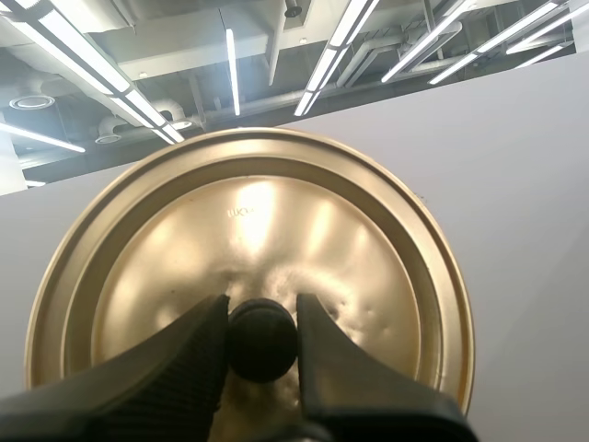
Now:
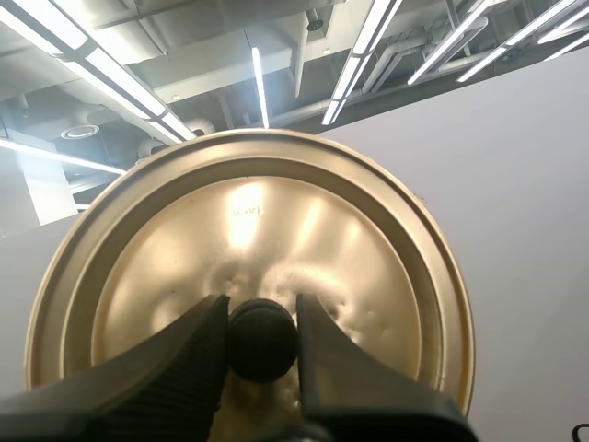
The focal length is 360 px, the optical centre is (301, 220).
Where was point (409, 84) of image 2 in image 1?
[382, 82]
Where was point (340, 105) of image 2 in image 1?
[313, 97]
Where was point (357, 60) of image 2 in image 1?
[334, 52]
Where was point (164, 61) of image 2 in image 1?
[130, 33]
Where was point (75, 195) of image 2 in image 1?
[25, 171]
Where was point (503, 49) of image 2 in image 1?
[474, 55]
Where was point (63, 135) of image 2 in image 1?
[12, 105]
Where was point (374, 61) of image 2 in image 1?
[350, 55]
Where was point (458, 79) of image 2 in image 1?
[430, 81]
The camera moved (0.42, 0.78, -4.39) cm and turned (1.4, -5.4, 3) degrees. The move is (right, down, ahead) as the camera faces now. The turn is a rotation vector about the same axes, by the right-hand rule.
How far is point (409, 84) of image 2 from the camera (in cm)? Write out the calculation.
Same point in image 1: (382, 82)
Lens distortion: small
Without the rotation = (382, 82) rotated by (-1.4, 5.4, -3) degrees = (410, 84)
Shift in x = 410 − 409 = 1 px, too small to triangulate
Depth ≈ 505.8 cm
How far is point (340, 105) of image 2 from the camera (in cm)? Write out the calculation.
Same point in image 1: (313, 97)
Lens distortion: small
Without the rotation = (313, 97) rotated by (-1.4, 5.4, -3) degrees = (341, 105)
Shift in x = 341 − 340 = 1 px, too small to triangulate
Depth ≈ 445.6 cm
